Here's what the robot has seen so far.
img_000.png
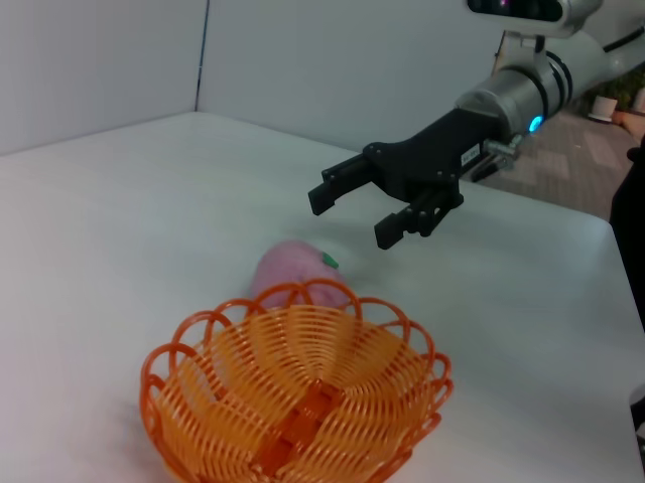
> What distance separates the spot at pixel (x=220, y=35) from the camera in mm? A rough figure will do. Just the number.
812
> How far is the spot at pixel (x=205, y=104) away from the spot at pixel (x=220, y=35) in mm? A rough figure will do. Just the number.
94
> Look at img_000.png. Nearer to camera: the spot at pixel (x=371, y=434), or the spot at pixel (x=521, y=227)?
spot at pixel (x=371, y=434)
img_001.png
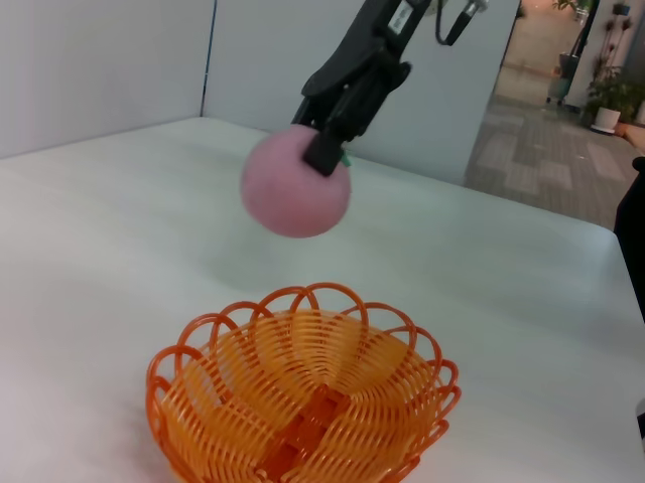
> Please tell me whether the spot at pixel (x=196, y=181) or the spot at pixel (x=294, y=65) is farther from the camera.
spot at pixel (x=294, y=65)
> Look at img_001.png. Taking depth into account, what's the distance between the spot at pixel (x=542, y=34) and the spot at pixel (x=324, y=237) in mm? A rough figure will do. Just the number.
3451
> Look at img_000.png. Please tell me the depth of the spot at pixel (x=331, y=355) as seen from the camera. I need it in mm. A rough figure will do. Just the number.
320
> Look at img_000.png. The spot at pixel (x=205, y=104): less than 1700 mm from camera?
yep
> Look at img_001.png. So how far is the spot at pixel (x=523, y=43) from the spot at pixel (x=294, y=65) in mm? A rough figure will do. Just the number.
3144
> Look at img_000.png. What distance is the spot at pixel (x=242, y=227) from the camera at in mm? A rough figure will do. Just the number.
504
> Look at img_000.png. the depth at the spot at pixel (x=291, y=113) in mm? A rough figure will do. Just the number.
821
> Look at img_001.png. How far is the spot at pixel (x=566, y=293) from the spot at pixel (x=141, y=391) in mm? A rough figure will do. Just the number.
365
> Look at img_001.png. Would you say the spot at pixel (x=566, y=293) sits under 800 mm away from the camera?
yep
